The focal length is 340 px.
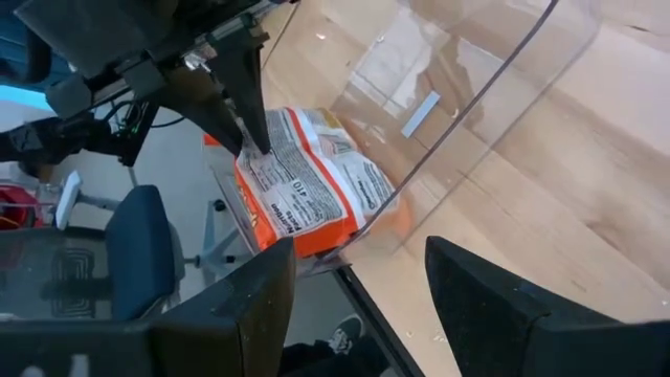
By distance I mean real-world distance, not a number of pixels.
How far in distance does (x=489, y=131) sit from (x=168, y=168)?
229.8cm

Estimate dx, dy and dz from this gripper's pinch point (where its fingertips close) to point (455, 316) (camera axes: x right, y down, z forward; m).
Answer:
(0.021, 0.014, -0.022)

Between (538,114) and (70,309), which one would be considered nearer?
(538,114)

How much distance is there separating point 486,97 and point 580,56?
57 mm

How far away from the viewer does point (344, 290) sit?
30.2 centimetres

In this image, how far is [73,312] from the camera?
1.38 meters

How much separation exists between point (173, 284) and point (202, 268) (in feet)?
1.57

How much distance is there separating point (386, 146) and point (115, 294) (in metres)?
1.61

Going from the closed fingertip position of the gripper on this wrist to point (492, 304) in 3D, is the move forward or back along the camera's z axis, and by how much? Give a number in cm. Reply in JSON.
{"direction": "back", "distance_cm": 3.8}

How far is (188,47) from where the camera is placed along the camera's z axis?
0.641 ft

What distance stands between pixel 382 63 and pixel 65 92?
9.23 inches

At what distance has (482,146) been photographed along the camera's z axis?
9.39 inches

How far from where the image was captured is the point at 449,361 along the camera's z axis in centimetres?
23.9

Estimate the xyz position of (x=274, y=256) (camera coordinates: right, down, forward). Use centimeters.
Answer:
(-1.5, 1.7, 8.8)

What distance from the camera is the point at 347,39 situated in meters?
0.33

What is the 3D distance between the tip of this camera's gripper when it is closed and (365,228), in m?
0.14

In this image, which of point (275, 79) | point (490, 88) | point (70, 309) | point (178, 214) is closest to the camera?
point (490, 88)

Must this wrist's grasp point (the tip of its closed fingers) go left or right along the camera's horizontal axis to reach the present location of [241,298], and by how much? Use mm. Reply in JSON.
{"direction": "left", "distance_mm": 28}

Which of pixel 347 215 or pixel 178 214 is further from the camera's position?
pixel 178 214

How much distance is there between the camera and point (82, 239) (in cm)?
153.6

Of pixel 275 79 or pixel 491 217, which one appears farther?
pixel 275 79

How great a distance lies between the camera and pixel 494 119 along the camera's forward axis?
235 mm

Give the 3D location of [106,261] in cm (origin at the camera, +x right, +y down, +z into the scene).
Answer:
(-104.9, 32.6, 156.3)

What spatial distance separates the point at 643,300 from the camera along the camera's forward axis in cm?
17.9

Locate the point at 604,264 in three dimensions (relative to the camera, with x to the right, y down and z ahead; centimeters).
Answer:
(15.4, 4.1, 19.0)

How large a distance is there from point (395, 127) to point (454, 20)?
0.09 metres

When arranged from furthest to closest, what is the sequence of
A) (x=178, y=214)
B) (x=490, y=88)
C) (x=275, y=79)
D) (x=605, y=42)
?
(x=178, y=214) > (x=275, y=79) > (x=490, y=88) > (x=605, y=42)
